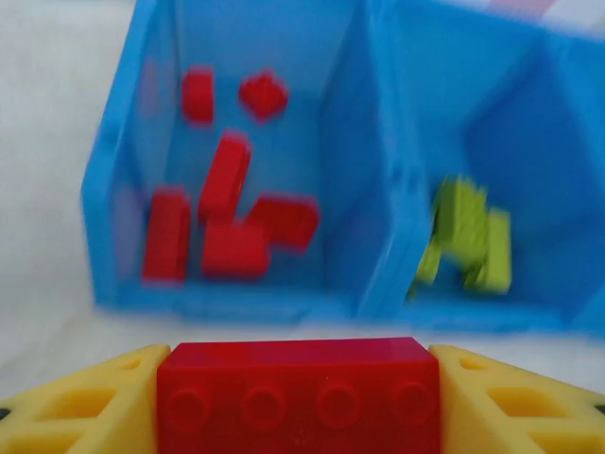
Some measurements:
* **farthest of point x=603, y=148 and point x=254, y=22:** Point x=254, y=22.
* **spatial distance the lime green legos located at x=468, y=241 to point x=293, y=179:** 145 mm.
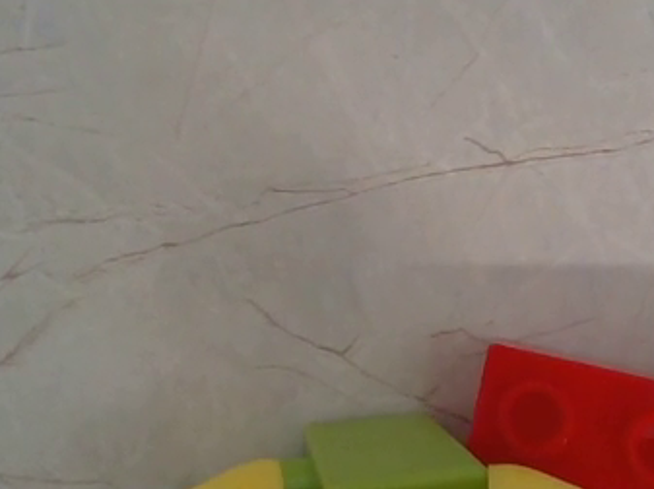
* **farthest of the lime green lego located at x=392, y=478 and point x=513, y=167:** Point x=513, y=167.
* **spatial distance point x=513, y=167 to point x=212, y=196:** 47 mm.
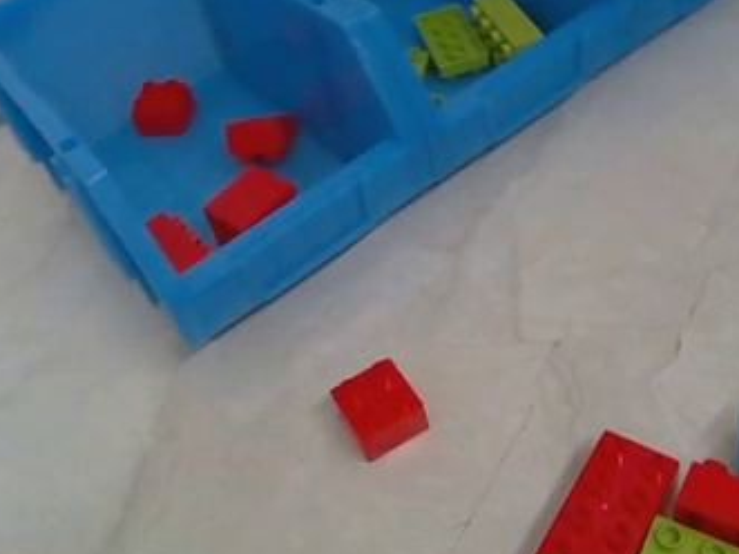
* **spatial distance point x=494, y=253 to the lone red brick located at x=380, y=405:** 115 mm.
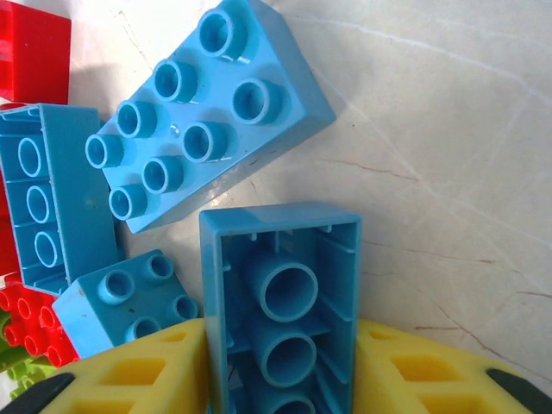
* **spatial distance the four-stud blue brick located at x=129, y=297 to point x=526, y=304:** 100 mm.
